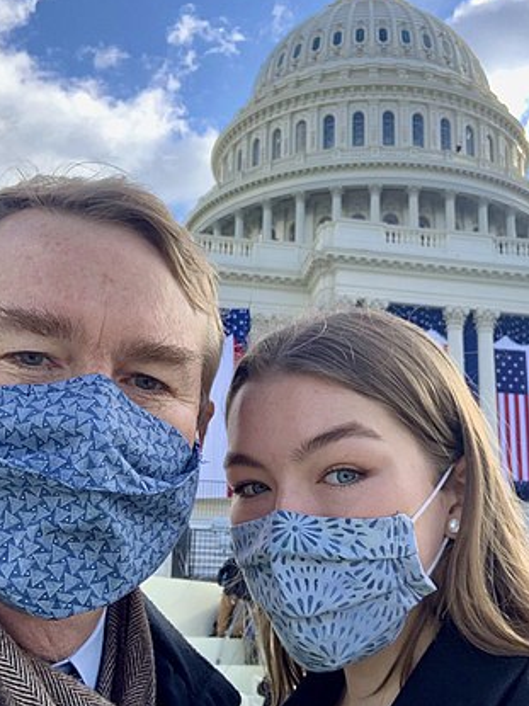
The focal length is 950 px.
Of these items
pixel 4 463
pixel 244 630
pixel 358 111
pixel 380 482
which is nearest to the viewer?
pixel 4 463

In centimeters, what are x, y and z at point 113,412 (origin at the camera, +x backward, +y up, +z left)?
(-208, -13, 33)

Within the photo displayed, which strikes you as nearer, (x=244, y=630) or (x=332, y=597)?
(x=332, y=597)

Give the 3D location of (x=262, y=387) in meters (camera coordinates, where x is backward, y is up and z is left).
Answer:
(-2.63, -0.09, 0.00)

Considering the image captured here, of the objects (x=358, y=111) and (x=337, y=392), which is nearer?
(x=337, y=392)

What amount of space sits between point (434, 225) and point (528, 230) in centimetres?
659

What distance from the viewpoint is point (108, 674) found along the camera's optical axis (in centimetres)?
213

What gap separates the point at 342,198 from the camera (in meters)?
54.6

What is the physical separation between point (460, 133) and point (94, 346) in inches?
2418

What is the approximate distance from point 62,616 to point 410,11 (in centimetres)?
7074

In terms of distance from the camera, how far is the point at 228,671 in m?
12.0

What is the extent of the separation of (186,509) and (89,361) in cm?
44

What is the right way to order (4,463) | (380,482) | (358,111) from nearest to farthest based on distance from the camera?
(4,463) → (380,482) → (358,111)

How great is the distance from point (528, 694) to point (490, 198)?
5518 centimetres

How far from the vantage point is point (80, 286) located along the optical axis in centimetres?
214

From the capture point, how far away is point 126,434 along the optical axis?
2.10 meters

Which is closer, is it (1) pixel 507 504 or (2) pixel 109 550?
(2) pixel 109 550

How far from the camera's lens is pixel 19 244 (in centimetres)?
217

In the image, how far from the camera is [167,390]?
2269 millimetres

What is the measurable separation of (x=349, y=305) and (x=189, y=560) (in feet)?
67.0

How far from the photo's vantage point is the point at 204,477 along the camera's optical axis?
26.5 meters

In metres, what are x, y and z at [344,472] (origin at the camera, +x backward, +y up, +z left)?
(-2.49, -0.31, -0.21)

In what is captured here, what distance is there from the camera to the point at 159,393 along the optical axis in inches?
89.0
